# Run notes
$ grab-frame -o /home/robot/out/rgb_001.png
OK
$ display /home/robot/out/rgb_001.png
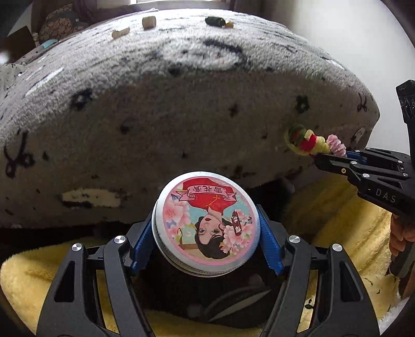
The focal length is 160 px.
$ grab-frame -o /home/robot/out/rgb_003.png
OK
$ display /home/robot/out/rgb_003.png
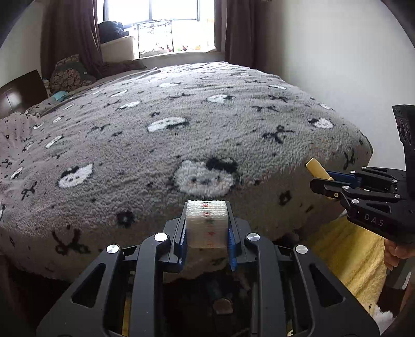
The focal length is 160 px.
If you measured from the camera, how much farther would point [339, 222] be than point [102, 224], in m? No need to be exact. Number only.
0.15
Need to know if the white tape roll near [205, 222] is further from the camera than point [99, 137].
No
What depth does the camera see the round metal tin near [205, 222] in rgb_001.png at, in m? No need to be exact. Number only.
0.09
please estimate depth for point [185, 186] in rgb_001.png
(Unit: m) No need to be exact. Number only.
0.10
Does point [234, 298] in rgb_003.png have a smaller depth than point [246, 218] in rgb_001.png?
No
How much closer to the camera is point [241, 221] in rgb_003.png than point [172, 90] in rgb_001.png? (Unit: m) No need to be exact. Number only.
0.03
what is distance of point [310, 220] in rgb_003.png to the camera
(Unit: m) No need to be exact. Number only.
0.35
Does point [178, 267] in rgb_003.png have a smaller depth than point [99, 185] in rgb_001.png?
Yes
